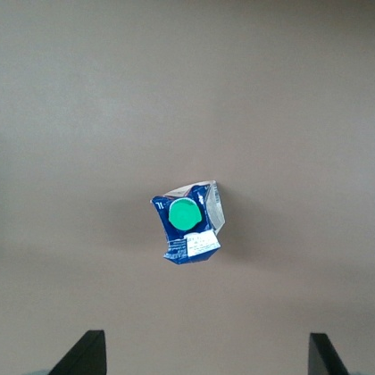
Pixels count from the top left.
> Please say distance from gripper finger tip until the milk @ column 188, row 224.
0.209 metres
